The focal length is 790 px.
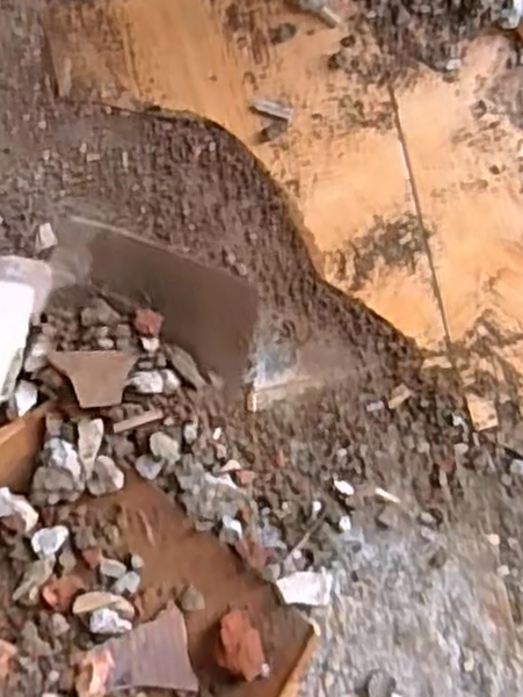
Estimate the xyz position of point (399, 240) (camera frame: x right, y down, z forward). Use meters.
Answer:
(0.153, -0.121, 0.857)

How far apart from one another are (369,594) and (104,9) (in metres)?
0.710

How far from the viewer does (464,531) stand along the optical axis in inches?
33.02

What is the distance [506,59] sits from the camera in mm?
857

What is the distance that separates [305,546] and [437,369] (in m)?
0.229

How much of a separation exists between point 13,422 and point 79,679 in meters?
0.257

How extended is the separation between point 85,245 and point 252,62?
0.946 ft

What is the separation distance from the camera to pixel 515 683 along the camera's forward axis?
82.4 centimetres

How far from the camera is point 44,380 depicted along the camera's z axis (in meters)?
0.848

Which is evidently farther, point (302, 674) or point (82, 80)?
point (82, 80)

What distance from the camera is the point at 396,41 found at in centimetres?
87.3

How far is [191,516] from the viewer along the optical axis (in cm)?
85.0

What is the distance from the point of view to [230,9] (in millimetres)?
891

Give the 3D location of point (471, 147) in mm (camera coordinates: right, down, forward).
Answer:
(236, -227, 856)

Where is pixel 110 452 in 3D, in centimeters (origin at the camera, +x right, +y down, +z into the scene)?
(-15.4, 10.3, 85.7)

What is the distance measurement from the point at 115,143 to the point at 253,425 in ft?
1.163

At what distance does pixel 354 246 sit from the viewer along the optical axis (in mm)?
860

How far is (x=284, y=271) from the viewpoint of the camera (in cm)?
87.0

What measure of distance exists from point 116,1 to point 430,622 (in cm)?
76.4
